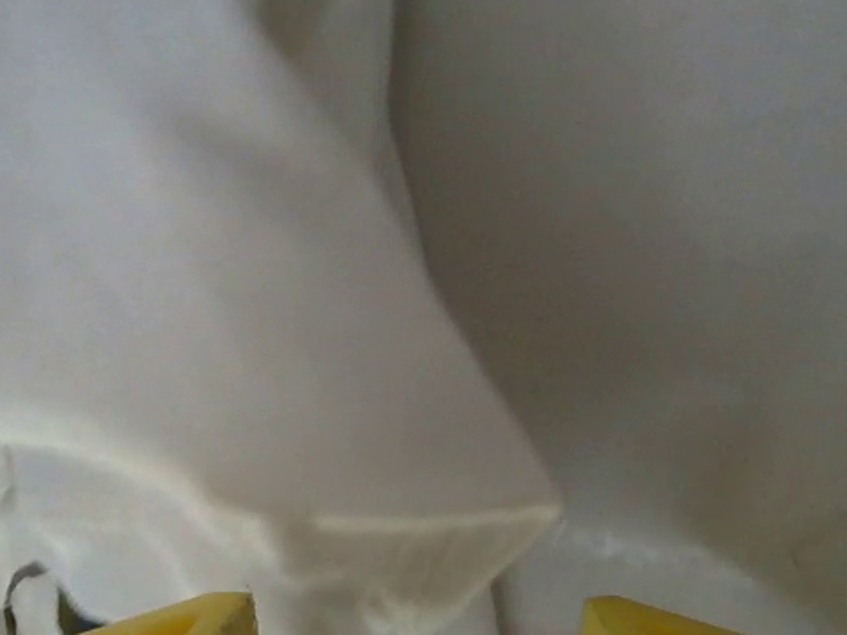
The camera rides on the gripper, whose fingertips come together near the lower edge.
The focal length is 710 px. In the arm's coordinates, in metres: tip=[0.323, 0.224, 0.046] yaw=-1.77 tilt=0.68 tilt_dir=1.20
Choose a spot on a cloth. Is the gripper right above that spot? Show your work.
Cloth: pixel (90, 412)
Where the gripper would land: (443, 607)
Offset right in the image ≈ -0.046 m
Offset up in the image ≈ 0.025 m
Image right, in the arm's axes = (cos(yaw), sin(yaw)) = (cos(-1.77), sin(-1.77)) = (-0.198, -0.980)
Image up, in the arm's axes = (-sin(yaw), cos(yaw)) = (0.980, -0.198)
Move = offset right × image right + offset up × image up = -0.046 × (-0.198, -0.980) + 0.025 × (0.980, -0.198) = (0.034, 0.040) m
Goal = tip + move = (0.323, 0.224) + (0.034, 0.040) = (0.357, 0.264) m
Distance to move = √(0.034² + 0.040²) = 0.052 m
Lined up (within 0.02 m)? 0.052 ≥ 0.02, so no
